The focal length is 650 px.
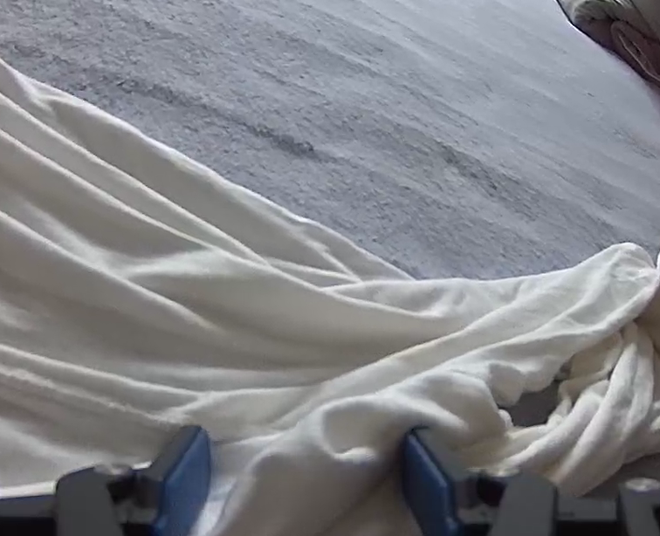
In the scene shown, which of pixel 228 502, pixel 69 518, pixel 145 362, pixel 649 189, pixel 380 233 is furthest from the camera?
pixel 649 189

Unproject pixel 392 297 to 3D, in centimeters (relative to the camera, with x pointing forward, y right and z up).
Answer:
(21.7, 2.1, -1.0)

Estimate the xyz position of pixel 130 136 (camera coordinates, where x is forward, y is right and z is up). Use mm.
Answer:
(225, -72, 48)

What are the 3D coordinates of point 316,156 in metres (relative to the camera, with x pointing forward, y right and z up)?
(0.289, -0.006, 0.050)

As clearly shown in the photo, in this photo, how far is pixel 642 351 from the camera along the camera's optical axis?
25.1cm

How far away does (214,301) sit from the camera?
0.615 ft

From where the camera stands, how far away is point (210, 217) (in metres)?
0.222

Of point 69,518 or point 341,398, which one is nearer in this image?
point 69,518

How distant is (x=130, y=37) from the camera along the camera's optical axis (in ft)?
0.954

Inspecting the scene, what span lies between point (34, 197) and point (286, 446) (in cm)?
11.4

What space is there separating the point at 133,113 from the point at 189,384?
0.426 ft

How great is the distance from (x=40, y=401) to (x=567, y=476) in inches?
5.90

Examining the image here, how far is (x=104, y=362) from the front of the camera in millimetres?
168

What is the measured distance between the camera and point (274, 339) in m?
0.190

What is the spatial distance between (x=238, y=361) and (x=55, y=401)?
0.054 meters

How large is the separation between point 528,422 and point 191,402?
11.3cm

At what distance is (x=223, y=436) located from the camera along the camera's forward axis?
0.160 metres

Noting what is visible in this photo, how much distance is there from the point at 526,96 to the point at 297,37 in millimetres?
216

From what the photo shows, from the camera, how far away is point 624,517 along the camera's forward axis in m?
0.082

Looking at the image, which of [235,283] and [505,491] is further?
[235,283]

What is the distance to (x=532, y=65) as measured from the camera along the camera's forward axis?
577 mm

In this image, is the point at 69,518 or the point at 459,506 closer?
the point at 69,518

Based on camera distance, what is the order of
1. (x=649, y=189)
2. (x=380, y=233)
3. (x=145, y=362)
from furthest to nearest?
1. (x=649, y=189)
2. (x=380, y=233)
3. (x=145, y=362)
